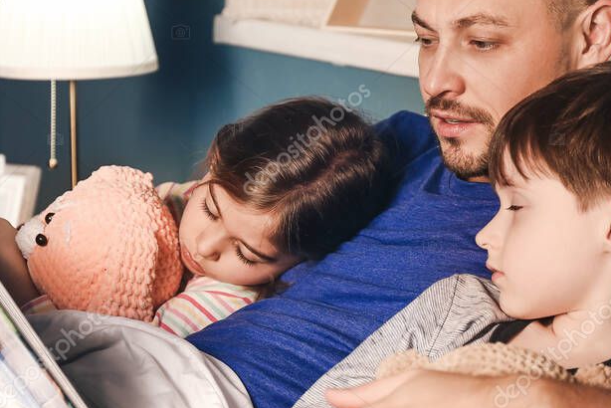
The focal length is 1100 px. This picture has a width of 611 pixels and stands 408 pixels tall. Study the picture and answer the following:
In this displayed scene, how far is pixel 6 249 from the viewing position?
1.53 meters

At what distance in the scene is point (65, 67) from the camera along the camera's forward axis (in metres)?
2.26

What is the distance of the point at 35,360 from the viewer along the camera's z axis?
93 cm

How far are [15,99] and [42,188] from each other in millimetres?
262

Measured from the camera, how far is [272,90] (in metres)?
2.55

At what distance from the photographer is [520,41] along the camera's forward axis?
132cm

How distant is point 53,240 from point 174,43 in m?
1.50

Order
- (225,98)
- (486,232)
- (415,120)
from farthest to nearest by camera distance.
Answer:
(225,98) → (415,120) → (486,232)

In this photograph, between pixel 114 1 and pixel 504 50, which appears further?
pixel 114 1

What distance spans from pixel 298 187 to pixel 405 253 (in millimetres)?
225

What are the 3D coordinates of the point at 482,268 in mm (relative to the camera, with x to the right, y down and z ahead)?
(202, 73, 1268)

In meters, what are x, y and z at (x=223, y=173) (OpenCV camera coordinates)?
(-0.11, -0.04, 1.50)

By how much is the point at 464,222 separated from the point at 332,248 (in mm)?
200

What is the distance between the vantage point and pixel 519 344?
3.62ft

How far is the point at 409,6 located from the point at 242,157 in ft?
2.32

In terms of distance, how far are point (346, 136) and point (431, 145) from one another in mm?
135

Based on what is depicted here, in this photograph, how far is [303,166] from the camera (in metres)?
1.50

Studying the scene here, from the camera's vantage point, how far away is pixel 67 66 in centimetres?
226

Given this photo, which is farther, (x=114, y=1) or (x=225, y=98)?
(x=225, y=98)

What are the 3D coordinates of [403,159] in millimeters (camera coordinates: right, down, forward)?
(141, -64, 1592)

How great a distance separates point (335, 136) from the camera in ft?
4.99

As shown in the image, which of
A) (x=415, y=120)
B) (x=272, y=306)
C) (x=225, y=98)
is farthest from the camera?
(x=225, y=98)

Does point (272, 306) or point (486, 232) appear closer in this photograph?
point (486, 232)
